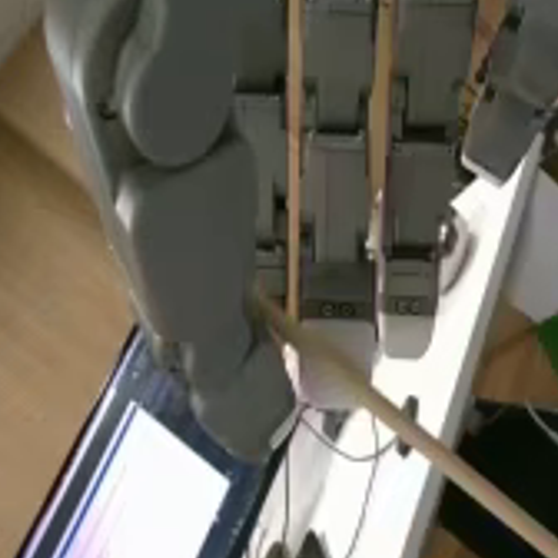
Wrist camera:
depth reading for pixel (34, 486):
2.35 metres
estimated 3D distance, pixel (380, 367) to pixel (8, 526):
2.25 metres
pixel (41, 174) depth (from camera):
2.58 metres
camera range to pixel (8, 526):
2.31 metres
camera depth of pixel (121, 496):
0.81 metres
